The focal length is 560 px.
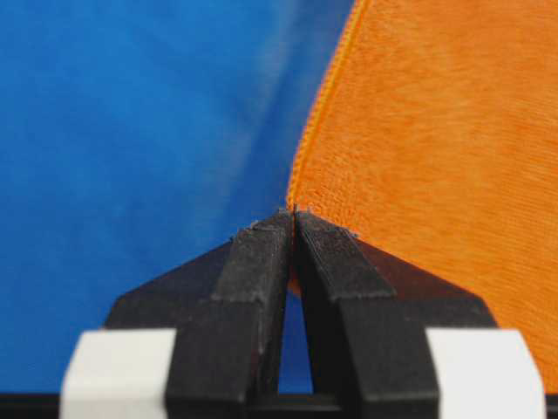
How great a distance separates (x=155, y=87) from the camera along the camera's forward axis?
243 mm

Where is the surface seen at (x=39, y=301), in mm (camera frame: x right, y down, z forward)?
(-87, 36, 209)

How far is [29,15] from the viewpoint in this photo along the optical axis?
257 millimetres

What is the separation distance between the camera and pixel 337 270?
0.097m

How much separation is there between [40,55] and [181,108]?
72 mm

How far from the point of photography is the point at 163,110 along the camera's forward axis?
0.238m

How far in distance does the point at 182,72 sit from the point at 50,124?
0.061 meters

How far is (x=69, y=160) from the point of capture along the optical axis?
0.761 feet

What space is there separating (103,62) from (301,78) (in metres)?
0.089

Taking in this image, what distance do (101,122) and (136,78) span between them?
26 millimetres

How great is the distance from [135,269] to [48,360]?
1.76 inches

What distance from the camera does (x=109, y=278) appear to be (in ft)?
0.694

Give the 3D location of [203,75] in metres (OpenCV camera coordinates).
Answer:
(-0.029, -0.057, 0.244)

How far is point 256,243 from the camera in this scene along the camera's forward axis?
0.112 m

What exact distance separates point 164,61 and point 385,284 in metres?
0.189

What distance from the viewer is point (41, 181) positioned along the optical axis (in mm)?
228

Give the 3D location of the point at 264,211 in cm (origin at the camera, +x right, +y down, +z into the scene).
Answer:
(-0.2, 0.2, 21.8)

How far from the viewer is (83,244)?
0.218m
